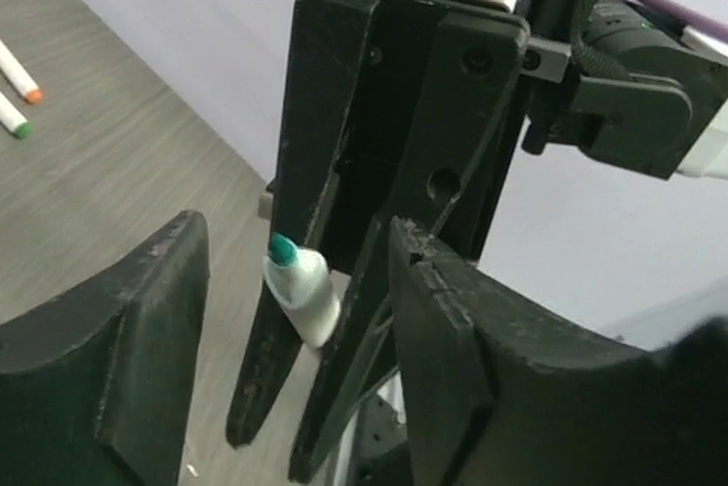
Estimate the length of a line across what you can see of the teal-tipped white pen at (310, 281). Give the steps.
Real span: about 1.5 cm
Edge pixels: (279, 302), (328, 270)
Span in pixels = sqrt((328 - 279)^2 + (302 - 270)^2) = 59 px
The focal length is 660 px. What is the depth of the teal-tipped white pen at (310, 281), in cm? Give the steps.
Depth = focal length * real span / span in pixels = 660 * 1.5 / 59 = 16.8 cm
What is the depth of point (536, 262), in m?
0.710
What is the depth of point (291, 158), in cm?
17.8
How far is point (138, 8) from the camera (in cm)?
69.7
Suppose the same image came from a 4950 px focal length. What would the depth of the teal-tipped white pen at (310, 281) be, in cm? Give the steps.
Depth = focal length * real span / span in pixels = 4950 * 1.5 / 59 = 125.8 cm
